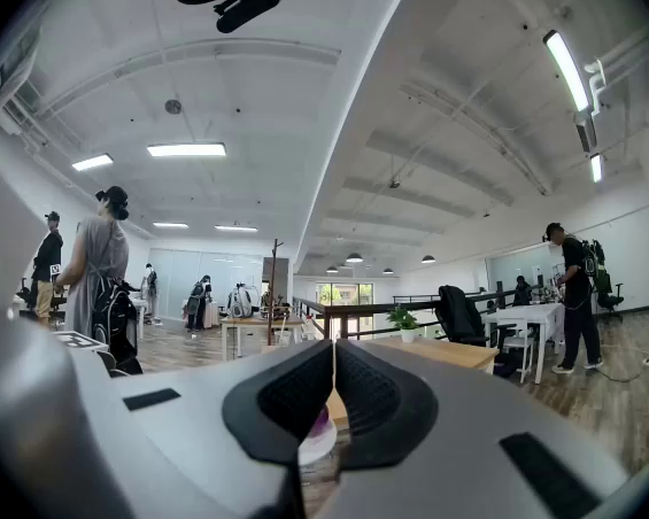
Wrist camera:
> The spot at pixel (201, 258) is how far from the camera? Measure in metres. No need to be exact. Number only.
5.08
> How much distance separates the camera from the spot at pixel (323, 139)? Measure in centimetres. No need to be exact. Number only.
262
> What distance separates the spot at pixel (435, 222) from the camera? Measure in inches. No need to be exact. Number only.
216
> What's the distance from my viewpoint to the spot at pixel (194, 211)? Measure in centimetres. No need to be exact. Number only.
491
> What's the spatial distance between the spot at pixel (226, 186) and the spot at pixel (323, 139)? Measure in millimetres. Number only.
2739
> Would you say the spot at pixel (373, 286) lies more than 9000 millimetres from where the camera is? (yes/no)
No.
